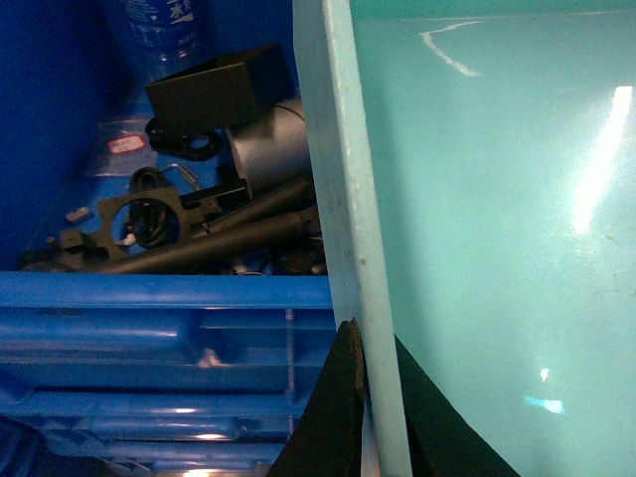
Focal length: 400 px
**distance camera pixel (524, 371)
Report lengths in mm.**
The camera is 156 millimeters from pixel (524, 371).

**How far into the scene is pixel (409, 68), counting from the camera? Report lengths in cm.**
Depth: 17.9 centimeters.

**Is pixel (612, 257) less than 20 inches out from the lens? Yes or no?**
yes

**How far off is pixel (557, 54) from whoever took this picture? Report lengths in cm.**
Approximately 18.5 centimeters.

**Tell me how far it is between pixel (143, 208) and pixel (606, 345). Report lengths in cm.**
I get 30.5 centimeters.

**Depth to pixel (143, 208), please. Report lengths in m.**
About 0.313 meters from the camera.

